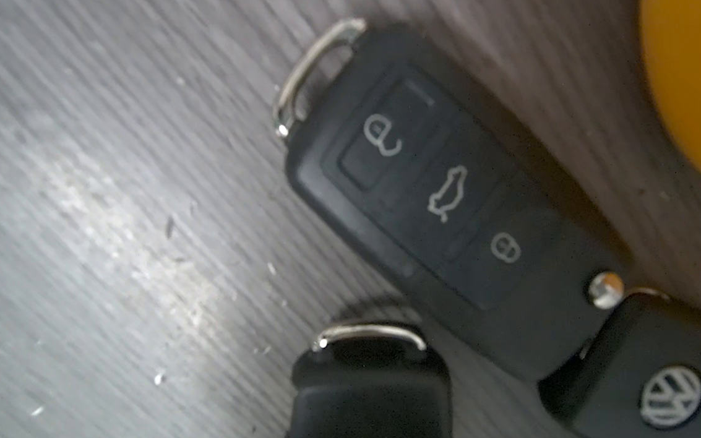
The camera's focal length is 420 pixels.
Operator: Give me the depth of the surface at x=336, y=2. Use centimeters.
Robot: 7.5 centimeters or so.
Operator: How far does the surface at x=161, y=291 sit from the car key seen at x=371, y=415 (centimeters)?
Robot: approx 4.7 centimeters
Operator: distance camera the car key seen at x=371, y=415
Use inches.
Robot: It's roughly 3.1 inches from the lens.
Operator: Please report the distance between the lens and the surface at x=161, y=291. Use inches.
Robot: Roughly 3.4 inches from the viewpoint.
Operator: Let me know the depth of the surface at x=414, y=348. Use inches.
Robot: Close to 3.2 inches.
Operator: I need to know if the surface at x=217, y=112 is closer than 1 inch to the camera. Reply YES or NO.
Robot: NO
